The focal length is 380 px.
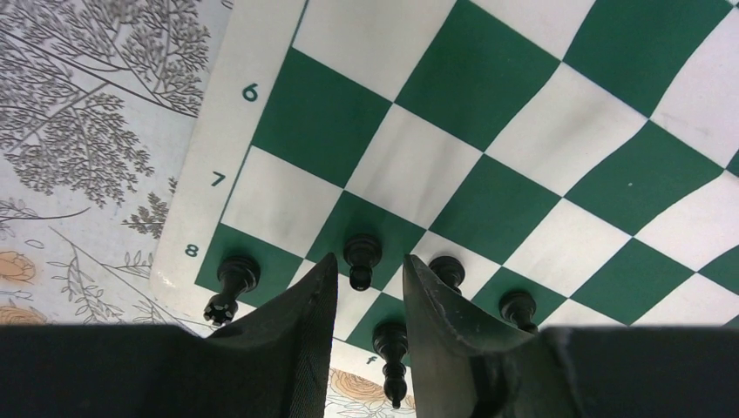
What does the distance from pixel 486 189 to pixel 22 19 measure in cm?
16.2

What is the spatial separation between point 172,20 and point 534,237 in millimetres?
149

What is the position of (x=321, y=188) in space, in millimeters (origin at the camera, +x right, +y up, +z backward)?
(-20, 9, -142)

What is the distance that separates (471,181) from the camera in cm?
13.9

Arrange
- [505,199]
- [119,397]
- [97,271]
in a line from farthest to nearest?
[97,271] → [505,199] → [119,397]

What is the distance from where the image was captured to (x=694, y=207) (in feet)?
0.466

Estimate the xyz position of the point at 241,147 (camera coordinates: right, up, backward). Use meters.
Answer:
(-0.047, 0.024, -0.135)

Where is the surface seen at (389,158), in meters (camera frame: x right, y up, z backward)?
(0.006, 0.020, -0.136)

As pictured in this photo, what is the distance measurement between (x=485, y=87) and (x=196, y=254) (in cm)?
13.1

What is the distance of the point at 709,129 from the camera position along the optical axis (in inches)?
5.00

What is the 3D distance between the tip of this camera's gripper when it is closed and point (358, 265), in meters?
0.006

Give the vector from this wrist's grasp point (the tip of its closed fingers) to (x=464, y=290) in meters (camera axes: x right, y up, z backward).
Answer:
(0.041, -0.016, -0.016)

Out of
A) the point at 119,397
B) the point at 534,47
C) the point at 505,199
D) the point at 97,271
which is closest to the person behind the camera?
the point at 119,397

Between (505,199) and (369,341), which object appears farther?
(369,341)

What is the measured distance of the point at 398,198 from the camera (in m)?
0.143

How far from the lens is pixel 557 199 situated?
142 mm

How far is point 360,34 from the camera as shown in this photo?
115mm

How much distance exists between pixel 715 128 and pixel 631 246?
50mm

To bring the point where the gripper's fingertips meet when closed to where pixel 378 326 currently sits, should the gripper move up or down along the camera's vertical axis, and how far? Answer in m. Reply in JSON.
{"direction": "down", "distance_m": 0.035}

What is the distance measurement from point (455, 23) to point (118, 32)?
4.14 inches

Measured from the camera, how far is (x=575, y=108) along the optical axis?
12.5 cm

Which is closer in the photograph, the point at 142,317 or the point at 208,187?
the point at 208,187

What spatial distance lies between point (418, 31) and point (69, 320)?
0.206 meters

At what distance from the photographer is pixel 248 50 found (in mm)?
118

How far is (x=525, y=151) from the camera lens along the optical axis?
5.22 inches

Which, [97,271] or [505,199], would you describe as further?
[97,271]

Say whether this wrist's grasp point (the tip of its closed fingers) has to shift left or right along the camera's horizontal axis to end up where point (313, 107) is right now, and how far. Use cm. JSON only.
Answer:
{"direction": "left", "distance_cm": 1.9}
